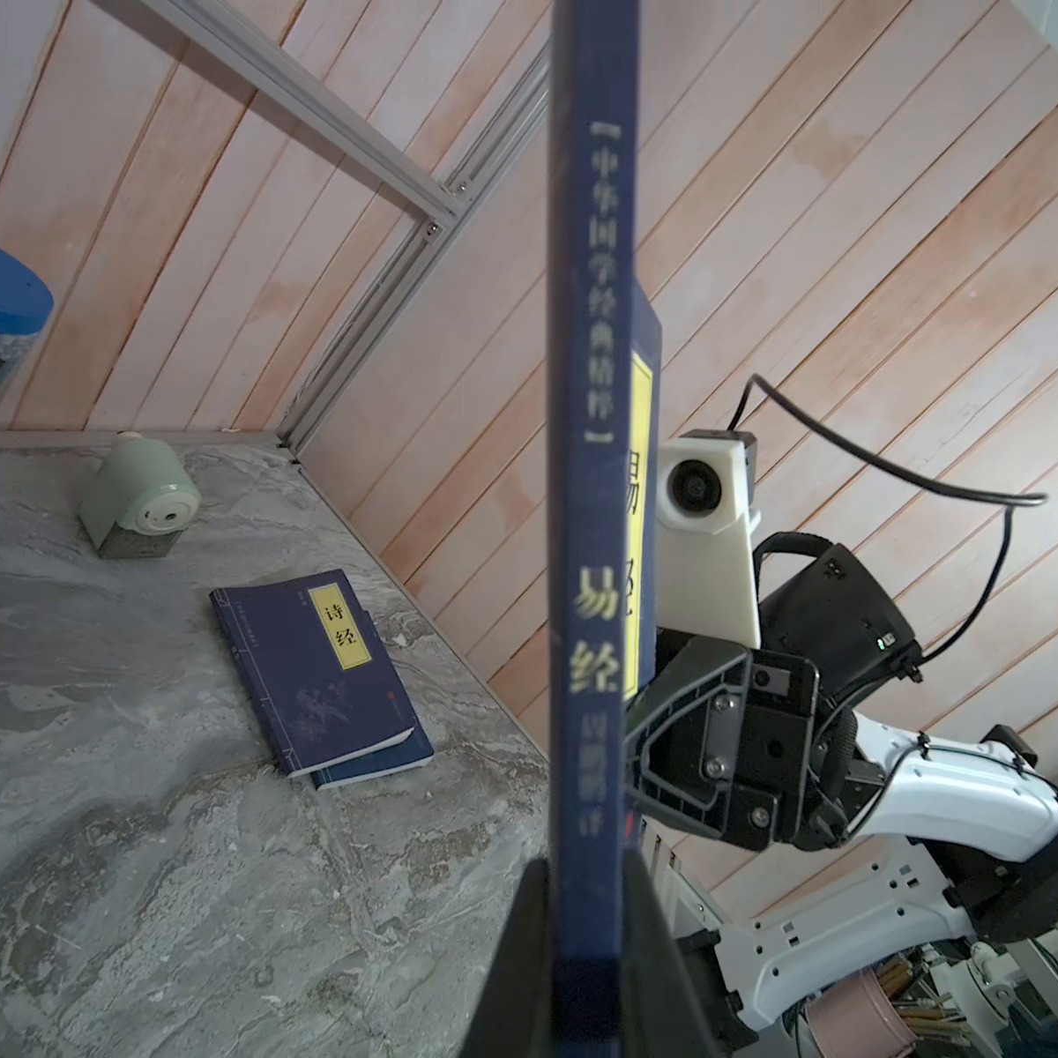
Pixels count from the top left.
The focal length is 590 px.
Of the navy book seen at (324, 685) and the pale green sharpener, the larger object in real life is the navy book.
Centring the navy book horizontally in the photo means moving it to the right.
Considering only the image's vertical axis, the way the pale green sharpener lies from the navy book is up.
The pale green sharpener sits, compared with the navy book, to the left in the photo.
